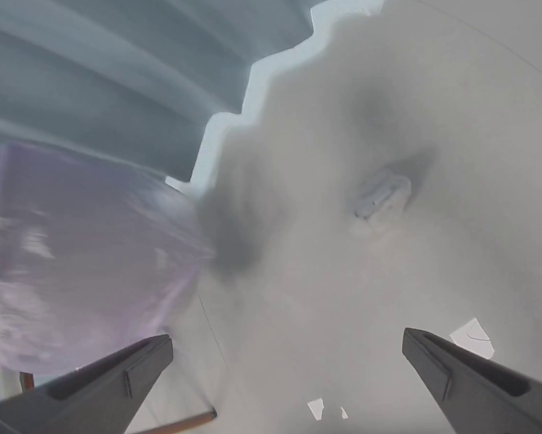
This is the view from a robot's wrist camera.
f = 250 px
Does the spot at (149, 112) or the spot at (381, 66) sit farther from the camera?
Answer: the spot at (149, 112)
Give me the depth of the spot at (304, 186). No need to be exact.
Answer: 18 inches
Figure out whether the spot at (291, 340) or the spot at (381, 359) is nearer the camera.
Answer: the spot at (381, 359)
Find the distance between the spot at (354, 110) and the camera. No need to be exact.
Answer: 16 inches
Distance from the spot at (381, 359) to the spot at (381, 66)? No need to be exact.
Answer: 19 inches
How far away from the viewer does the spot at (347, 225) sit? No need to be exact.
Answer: 15 inches
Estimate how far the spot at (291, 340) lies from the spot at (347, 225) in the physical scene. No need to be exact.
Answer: 9 inches
